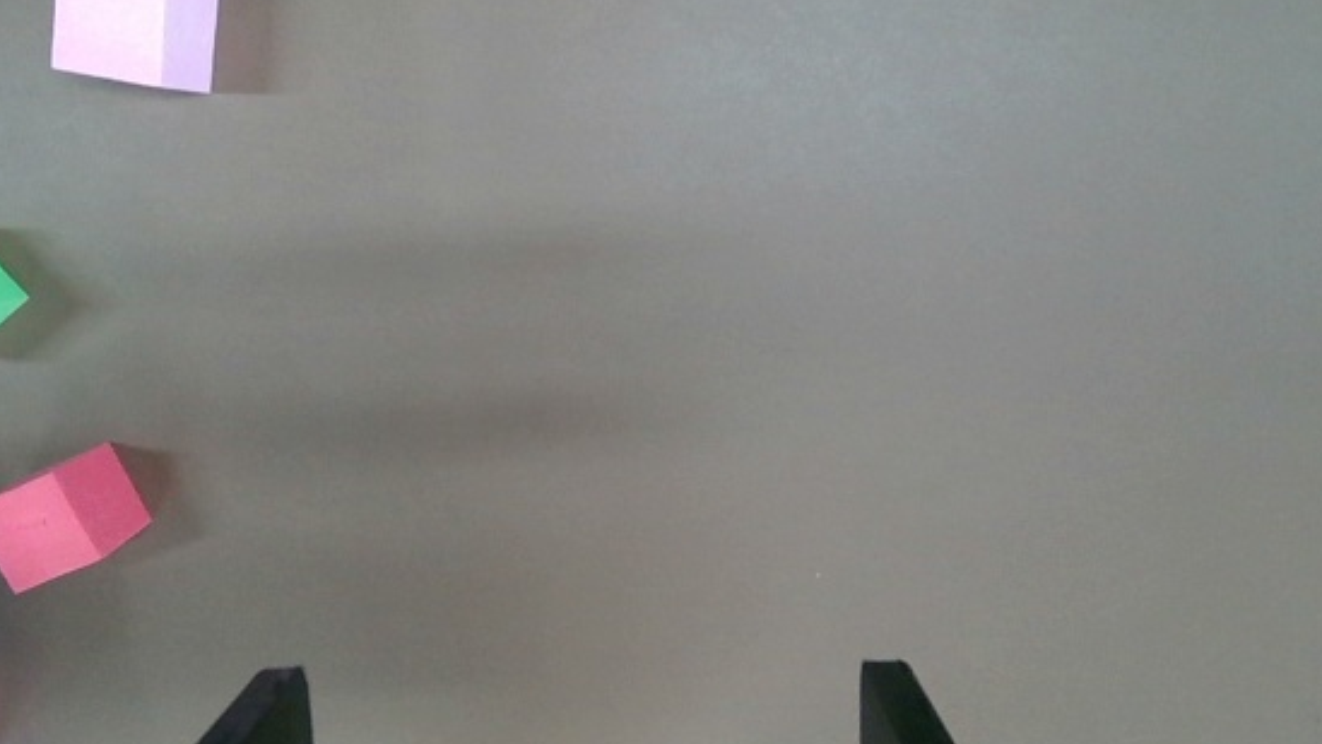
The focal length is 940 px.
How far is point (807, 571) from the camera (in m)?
0.614
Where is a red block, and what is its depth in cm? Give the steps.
Pixel: (56, 523)
Edge pixels: (40, 475), (83, 567)
Apparent size = √((83 - 40)² + (567 - 475)²) = 102 px
True size ≈ 6.0 cm
Distance = focal length · true size / apparent size = 940 · 6.0 / 102 = 55.3 cm
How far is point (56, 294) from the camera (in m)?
0.583
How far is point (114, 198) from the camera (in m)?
0.570
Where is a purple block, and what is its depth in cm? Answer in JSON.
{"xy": [131, 22], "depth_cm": 49.2}
